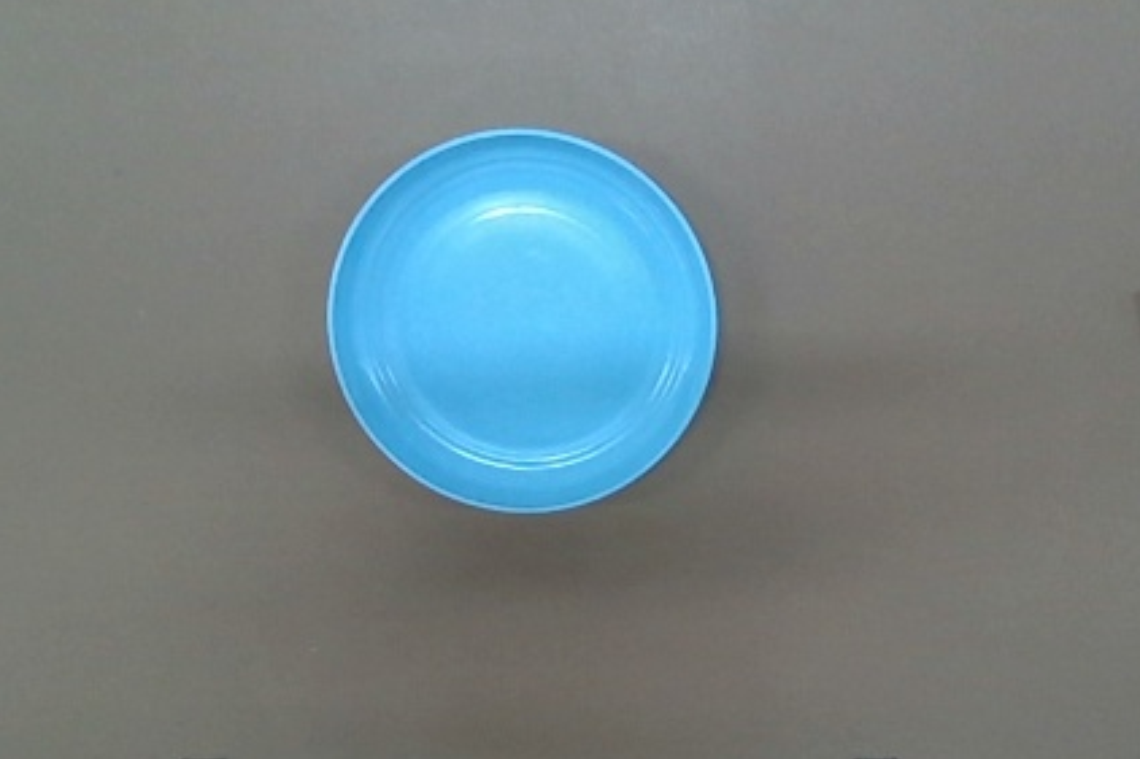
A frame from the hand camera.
Determine whether the blue plate seen at column 522, row 309 is narrower than 10 in. yes
Please report the distance between the lens and the blue plate seen at column 522, row 309. Answer in a sentence. From the viewpoint of this photo, the blue plate seen at column 522, row 309 is 21.5 in away.
